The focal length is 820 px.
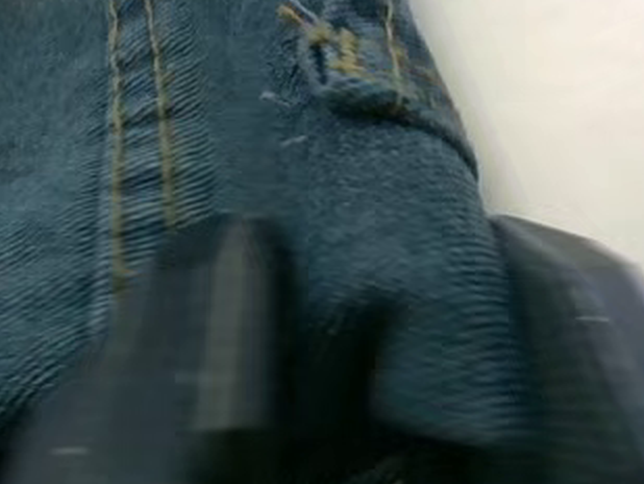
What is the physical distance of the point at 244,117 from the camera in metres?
0.101

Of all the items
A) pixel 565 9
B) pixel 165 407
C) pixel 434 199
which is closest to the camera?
pixel 165 407

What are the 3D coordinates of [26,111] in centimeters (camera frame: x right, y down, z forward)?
(-4.4, -1.9, 11.9)

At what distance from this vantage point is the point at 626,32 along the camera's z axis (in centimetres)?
11.1

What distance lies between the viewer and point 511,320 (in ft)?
0.250

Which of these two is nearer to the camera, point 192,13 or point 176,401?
point 176,401

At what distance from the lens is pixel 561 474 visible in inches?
2.68

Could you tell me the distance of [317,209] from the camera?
0.088 metres

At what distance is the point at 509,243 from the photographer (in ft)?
0.266

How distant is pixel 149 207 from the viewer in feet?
0.334

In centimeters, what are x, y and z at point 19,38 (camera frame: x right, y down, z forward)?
(-4.8, -3.2, 12.8)

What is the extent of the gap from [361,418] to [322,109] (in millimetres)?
34

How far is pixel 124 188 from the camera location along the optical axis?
0.105 metres

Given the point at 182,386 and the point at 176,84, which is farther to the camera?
the point at 176,84

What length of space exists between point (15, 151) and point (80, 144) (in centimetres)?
1.1

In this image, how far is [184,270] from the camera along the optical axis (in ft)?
0.241

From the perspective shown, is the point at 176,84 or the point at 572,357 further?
the point at 176,84

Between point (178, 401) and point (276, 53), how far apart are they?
5.3 centimetres

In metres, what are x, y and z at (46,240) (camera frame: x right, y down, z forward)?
(-0.035, 0.000, 0.103)

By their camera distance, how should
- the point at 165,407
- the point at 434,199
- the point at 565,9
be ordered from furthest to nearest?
1. the point at 565,9
2. the point at 434,199
3. the point at 165,407

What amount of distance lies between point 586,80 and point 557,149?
0.036ft

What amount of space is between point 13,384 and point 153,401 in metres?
0.037

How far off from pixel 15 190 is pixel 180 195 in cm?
2.6
